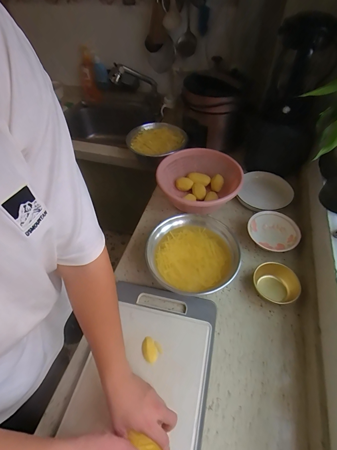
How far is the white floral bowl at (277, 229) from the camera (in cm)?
75.2
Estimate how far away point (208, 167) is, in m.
0.795
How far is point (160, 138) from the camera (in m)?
0.991
